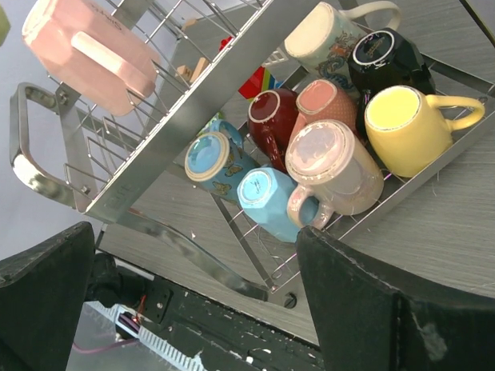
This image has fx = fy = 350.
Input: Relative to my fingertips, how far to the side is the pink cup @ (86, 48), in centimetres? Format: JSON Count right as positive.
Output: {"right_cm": -9.2}
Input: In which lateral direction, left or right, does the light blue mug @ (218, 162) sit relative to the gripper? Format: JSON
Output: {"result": "right"}
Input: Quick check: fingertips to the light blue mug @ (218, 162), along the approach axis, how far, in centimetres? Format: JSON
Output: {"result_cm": 27.2}
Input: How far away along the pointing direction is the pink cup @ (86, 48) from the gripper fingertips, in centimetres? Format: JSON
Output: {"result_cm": 19.3}
